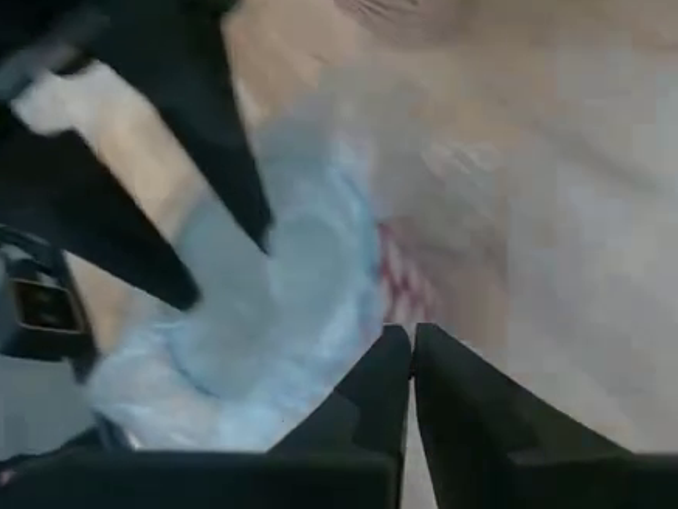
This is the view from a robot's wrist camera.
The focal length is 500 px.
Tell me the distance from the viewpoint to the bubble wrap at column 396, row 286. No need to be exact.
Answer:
260 mm
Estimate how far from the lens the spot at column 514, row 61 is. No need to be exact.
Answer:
267 mm
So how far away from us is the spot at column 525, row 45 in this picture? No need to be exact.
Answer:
266 mm
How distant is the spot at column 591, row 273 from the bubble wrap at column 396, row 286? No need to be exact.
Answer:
93 mm
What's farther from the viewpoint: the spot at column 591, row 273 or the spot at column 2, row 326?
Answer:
the spot at column 2, row 326
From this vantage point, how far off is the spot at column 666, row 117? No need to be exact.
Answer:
220 mm
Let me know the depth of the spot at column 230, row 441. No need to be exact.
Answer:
164 mm
